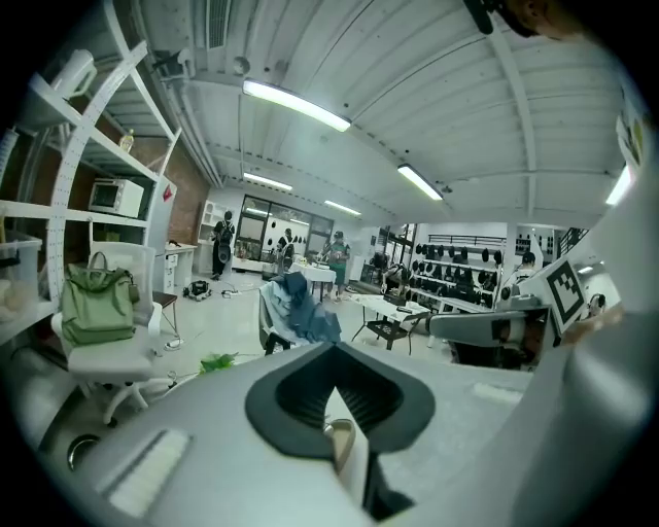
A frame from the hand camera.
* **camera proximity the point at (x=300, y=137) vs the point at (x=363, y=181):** the point at (x=300, y=137)
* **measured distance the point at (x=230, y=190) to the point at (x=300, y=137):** 10ft
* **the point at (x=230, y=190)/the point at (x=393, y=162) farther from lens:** the point at (x=230, y=190)
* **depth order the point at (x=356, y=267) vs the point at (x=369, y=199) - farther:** the point at (x=356, y=267)
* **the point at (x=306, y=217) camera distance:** 16ft
